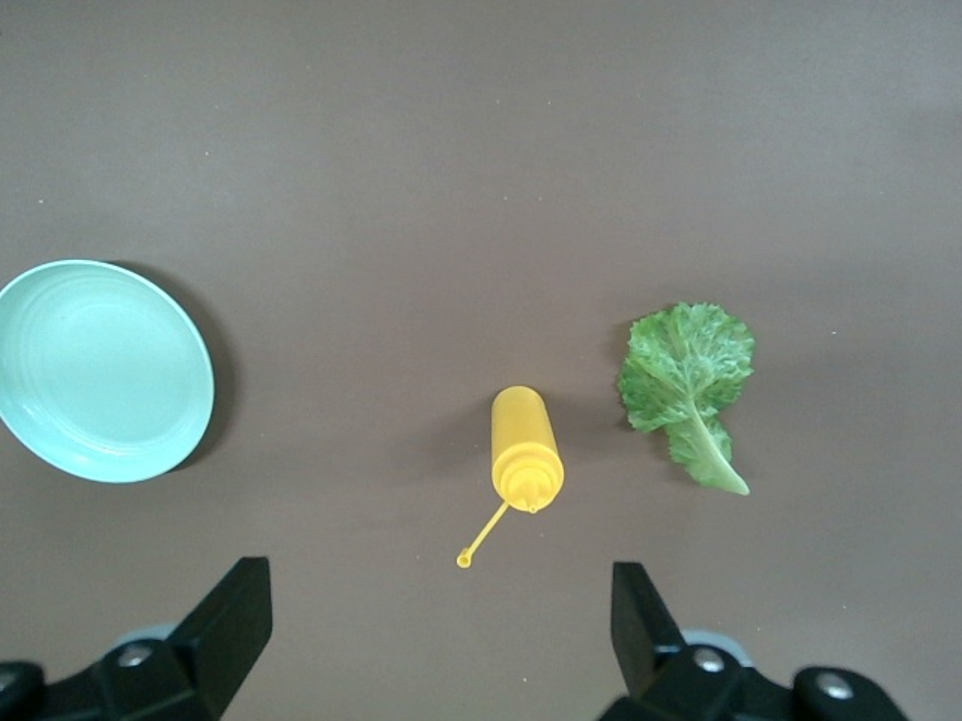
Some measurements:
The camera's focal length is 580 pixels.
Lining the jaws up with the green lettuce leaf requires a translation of 7.2 inches to the right and 0.7 inches up.
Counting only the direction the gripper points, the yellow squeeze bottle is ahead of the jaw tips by 8.3 inches.
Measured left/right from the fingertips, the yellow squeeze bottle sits 1.6 inches to the right.
